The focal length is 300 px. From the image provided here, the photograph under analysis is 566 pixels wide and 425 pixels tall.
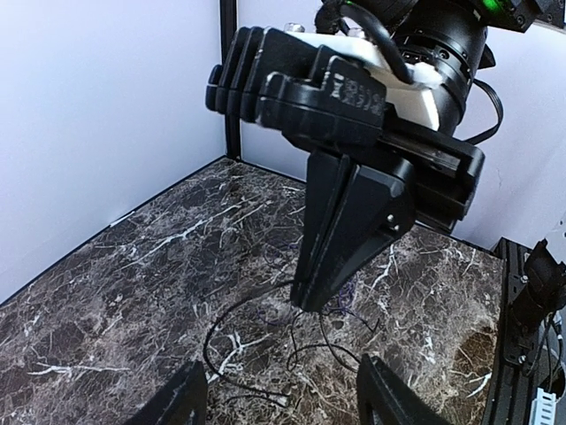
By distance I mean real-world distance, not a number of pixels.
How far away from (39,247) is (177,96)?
436 millimetres

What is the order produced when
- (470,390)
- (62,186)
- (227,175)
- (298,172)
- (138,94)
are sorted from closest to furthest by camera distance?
(470,390), (62,186), (138,94), (227,175), (298,172)

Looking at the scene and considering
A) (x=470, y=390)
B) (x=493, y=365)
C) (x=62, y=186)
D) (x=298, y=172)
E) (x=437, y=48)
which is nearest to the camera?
(x=437, y=48)

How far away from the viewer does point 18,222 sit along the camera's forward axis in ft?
1.316

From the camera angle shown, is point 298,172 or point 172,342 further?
point 298,172

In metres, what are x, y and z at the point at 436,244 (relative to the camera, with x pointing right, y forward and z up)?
(0.306, 0.521, -0.059)

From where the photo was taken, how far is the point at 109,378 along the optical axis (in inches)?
12.27

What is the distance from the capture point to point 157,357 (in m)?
0.347

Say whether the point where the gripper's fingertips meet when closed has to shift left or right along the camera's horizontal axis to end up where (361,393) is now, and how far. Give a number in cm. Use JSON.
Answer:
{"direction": "right", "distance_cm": 2.2}

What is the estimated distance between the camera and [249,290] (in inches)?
17.47

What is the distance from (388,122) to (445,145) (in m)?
0.028

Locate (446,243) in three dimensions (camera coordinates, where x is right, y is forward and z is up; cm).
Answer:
(32.9, 52.1, -5.8)

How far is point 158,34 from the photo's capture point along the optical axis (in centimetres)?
51.9

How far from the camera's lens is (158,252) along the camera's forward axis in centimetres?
50.3

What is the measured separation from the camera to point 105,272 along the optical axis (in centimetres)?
45.8

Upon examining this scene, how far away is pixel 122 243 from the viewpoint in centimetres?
51.7

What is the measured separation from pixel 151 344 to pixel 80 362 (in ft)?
0.368

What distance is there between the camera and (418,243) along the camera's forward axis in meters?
0.525

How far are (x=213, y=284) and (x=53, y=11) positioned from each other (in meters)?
0.525

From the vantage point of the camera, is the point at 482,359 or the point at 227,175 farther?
the point at 227,175

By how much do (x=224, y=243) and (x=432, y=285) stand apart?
0.362 m

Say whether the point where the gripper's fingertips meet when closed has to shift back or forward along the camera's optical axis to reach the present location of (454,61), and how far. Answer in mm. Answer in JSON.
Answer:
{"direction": "forward", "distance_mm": 35}

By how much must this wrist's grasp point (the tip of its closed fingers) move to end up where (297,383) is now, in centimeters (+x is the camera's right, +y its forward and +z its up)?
(2.4, 23.3, -15.0)

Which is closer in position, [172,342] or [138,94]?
[172,342]

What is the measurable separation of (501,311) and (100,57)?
0.824m

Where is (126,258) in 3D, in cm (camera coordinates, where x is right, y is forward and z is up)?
(-26.1, 48.6, -7.9)

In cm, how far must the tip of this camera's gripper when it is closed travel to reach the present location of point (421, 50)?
16.2
